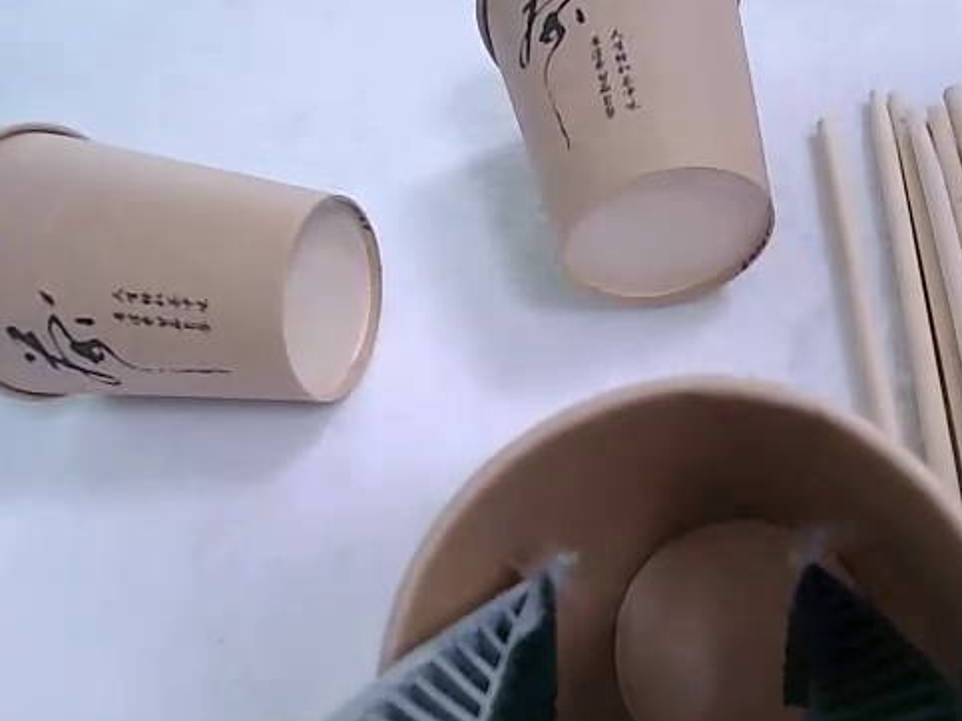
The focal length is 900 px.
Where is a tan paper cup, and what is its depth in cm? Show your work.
Position in the image: (130, 273)
Opposite edges: (170, 394), (175, 161)
Size in pixels = sqrt((175 - 170)^2 + (394 - 161)^2) = 233 px
Real size: about 5.8 cm
Distance from the camera = focal length * real size / size in pixels = 900 * 5.8 / 233 = 22.4 cm
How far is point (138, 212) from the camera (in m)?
0.212
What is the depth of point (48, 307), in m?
0.212
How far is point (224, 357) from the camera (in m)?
0.216
